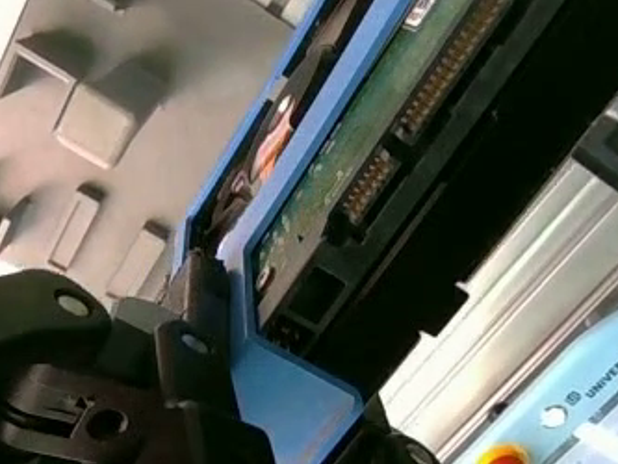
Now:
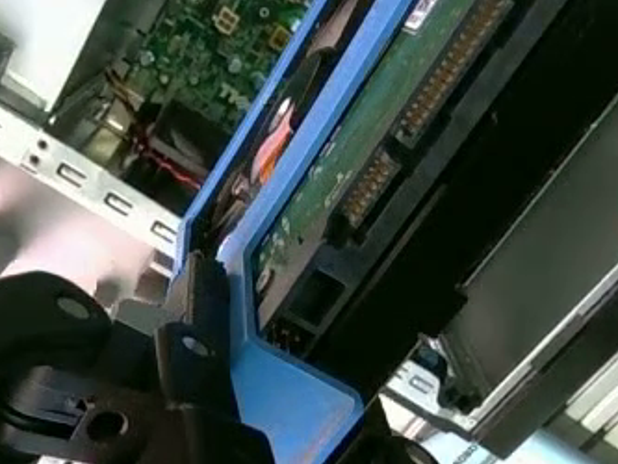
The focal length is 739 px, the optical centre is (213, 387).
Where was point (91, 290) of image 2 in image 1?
hidden
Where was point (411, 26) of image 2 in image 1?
moved
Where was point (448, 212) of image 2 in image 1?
moved
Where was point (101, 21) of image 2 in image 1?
out of view
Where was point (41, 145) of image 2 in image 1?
out of view
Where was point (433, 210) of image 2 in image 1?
moved
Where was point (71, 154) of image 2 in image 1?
out of view
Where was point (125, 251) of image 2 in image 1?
hidden
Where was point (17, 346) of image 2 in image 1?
on the gripper
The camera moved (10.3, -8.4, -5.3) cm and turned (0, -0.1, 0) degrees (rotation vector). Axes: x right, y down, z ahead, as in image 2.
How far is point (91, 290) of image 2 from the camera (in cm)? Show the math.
Match in image 1: hidden, so can't triangulate
Estimated depth ≈ 49.8 cm
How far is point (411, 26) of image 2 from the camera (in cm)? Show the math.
Match in image 1: it moved, so can't triangulate
Estimated depth ≈ 13.2 cm
